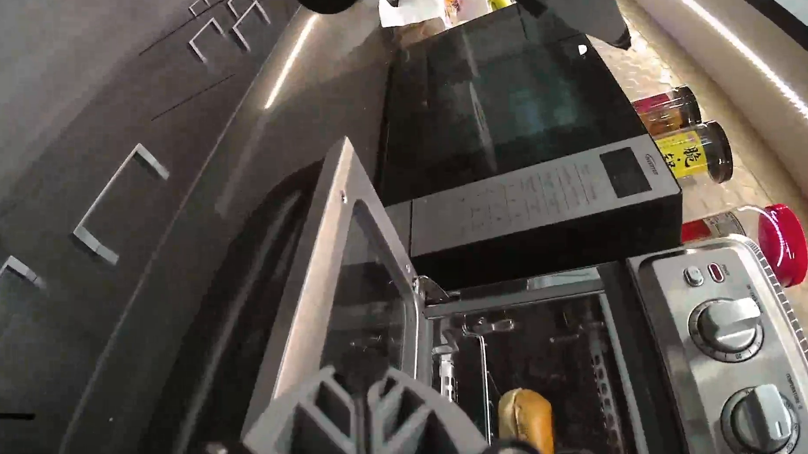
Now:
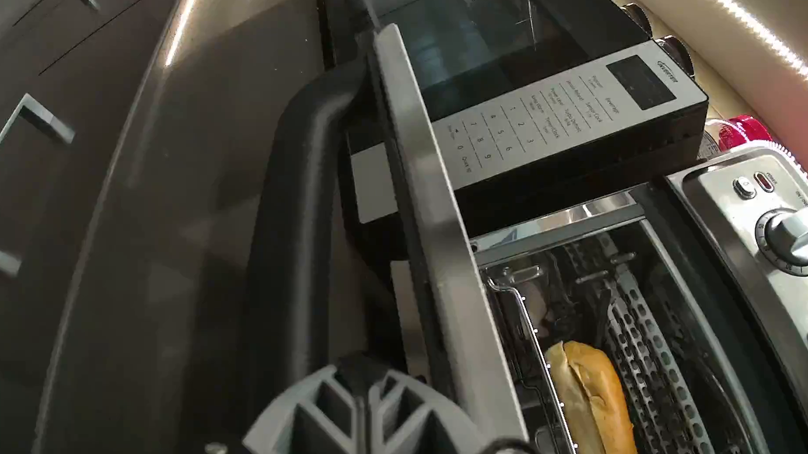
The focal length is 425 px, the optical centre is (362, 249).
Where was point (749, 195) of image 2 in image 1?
[696, 283]
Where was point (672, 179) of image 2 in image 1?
[632, 261]
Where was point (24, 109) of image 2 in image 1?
[136, 154]
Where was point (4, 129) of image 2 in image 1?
[120, 167]
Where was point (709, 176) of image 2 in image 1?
[663, 262]
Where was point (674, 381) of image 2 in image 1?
[614, 441]
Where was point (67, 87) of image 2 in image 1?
[168, 138]
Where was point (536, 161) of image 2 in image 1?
[517, 233]
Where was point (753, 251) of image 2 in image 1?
[682, 334]
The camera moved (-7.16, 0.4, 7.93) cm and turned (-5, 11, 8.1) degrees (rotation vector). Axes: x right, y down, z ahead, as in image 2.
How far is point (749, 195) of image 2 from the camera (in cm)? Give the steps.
Same point in image 1: (696, 283)
Lens distortion: too large to triangulate
Depth ≈ 24.4 cm
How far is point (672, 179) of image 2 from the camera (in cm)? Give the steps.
Same point in image 1: (632, 261)
Lens distortion: too large to triangulate
Depth ≈ 28.0 cm
